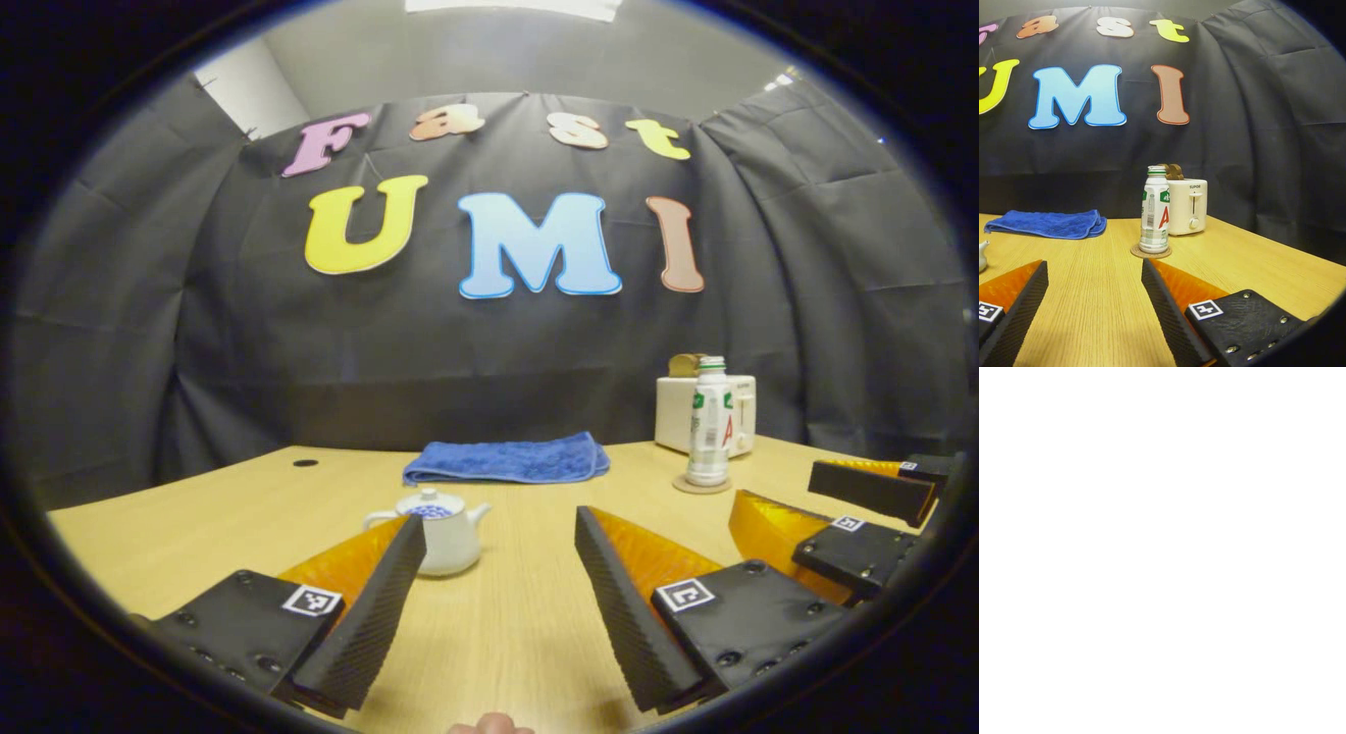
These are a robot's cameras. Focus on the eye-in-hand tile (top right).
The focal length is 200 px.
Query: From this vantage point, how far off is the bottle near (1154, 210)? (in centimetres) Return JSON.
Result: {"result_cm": 38.5}
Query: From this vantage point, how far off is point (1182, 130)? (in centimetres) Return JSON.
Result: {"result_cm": 76.8}
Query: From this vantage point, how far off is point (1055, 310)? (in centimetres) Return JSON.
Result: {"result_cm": 17.0}
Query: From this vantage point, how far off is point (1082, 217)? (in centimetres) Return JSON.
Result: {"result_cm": 51.9}
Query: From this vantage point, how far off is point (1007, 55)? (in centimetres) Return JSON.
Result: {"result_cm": 45.7}
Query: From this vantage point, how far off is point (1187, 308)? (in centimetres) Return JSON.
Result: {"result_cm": 8.1}
